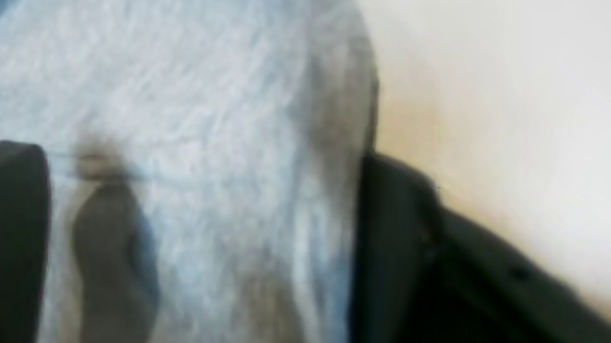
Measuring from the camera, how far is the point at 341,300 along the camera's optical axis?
0.329 feet

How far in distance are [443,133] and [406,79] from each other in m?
0.01

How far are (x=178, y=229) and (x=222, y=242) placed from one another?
10 millimetres

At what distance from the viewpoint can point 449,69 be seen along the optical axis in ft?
0.39

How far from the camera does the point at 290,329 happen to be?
10.2 centimetres

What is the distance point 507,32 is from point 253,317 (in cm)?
7.4

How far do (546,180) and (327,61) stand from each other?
0.05 meters

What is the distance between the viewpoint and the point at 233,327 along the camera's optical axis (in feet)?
0.34

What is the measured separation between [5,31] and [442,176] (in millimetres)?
110

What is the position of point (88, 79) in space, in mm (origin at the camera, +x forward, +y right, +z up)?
(122, -50, 22)

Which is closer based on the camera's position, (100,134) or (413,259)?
(413,259)

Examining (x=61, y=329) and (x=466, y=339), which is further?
(x=61, y=329)

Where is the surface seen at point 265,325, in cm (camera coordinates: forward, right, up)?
(10.4, -0.8, -3.0)

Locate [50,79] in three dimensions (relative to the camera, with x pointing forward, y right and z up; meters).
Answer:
(0.125, -0.061, 0.023)

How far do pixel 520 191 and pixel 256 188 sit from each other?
5.0cm

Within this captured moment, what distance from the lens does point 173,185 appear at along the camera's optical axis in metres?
0.11

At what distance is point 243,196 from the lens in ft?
0.35

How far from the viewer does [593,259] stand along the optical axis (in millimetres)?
111

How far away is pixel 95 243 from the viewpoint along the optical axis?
11.5 cm

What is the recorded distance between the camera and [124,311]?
0.11 metres
